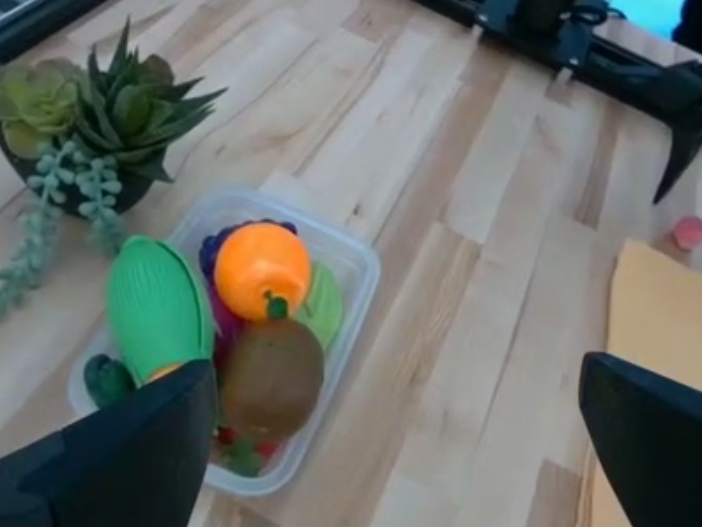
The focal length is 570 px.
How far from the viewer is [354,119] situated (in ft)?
1.697

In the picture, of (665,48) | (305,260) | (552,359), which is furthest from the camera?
(665,48)

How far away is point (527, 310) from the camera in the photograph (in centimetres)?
43.7

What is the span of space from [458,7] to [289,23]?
0.202 metres

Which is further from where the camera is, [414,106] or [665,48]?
[665,48]

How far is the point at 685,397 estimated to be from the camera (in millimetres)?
84

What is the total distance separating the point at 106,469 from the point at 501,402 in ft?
1.154

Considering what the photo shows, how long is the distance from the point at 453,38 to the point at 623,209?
0.262 metres

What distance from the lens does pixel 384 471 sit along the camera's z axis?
33.9 cm

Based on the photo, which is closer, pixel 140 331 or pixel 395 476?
pixel 140 331

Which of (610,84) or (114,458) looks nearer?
(114,458)

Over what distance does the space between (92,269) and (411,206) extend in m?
0.245

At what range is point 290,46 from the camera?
0.557 m

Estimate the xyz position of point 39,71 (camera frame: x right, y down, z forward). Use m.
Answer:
(-0.189, -0.116, 0.346)

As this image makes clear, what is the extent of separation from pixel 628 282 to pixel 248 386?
13.13 inches

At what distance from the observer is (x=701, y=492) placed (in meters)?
0.075

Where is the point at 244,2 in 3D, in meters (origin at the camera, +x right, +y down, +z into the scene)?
(-0.107, -0.262, 0.581)

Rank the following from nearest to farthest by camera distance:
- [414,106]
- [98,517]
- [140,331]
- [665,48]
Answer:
1. [98,517]
2. [140,331]
3. [414,106]
4. [665,48]

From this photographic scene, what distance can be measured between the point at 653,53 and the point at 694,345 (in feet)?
1.424

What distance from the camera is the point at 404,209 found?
467 millimetres

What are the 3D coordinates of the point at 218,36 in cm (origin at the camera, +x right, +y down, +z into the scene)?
(-12.4, -21.2, 53.9)

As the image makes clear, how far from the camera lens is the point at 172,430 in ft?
0.277

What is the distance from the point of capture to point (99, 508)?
65mm
